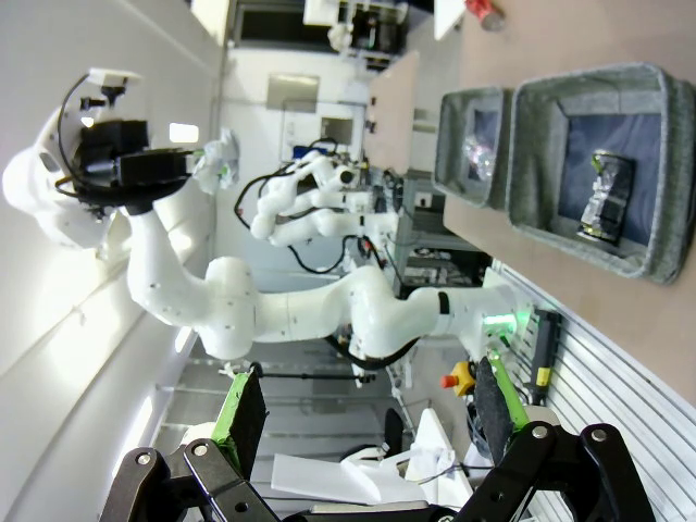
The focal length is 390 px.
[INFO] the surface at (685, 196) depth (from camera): 11 inches
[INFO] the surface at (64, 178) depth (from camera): 14 inches
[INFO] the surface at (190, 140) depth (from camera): 165 inches
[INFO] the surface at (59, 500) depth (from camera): 62 inches
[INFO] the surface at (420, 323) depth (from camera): 34 inches
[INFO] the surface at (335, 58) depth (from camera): 197 inches
